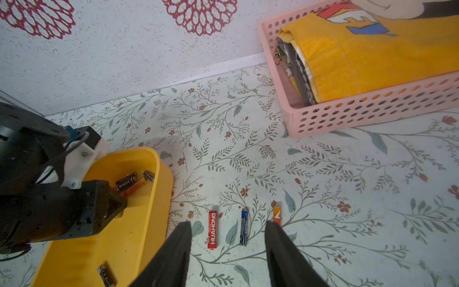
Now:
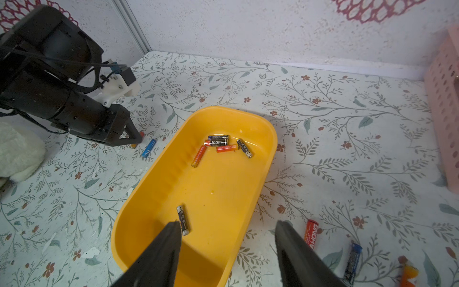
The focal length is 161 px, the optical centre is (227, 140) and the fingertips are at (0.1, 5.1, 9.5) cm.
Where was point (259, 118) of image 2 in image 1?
[144, 148]
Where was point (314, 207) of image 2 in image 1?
[214, 198]
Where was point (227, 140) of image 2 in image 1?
[133, 177]
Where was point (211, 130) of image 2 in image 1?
[116, 175]
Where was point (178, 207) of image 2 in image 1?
[99, 268]
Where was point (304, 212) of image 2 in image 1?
[207, 206]
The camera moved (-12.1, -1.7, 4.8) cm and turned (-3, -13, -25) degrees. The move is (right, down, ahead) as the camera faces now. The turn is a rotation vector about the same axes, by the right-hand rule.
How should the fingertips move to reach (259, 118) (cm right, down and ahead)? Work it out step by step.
Match in image 1: (144, 148)
Lens distortion: small
Without the rotation = (144, 148) rotated by (3, 13, 25) degrees = (190, 114)
Disparity in x = 190 - 259 = -69 px
Pixels from centre = 190 - 227 = -37 px
Depth = (focal length * move right - pixels from centre * move ahead) / disparity = (161 * (-12.1) - (-37) * 4.8) / (-69) = (-1948.1 - (-177.6)) / (-69) = -1770.5 / (-69) = 25.7 cm
Right of the camera: about 5.2 cm
Down from the camera: about -3.3 cm
From the fingertips = (right, down, depth) - fingertips = (5.2, -3.3, 25.7) - (0.1, 5.1, 9.5) = (5.1, -8.4, 16.2) cm
If I closed now, would that point be between the fingertips? no
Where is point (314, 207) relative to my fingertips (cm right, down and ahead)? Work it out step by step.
Match in image 1: (214, 198)
Lens distortion: small
Without the rotation = (214, 198) rotated by (3, 13, 25) degrees = (228, 186)
Disparity in x = 228 - 314 = -86 px
Pixels from centre = 228 - 227 = 1 px
Depth = (focal length * move right - pixels from centre * move ahead) / disparity = (161 * (-12.1) - 1 * 4.8) / (-86) = (-1948.1 - 4.8) / (-86) = -1952.9 / (-86) = 22.7 cm
Right of the camera: about 12.4 cm
Down from the camera: about 8.9 cm
From the fingertips = (right, down, depth) - fingertips = (12.4, 8.9, 22.7) - (0.1, 5.1, 9.5) = (12.3, 3.8, 13.2) cm
If I closed now, would that point be between the fingertips? no
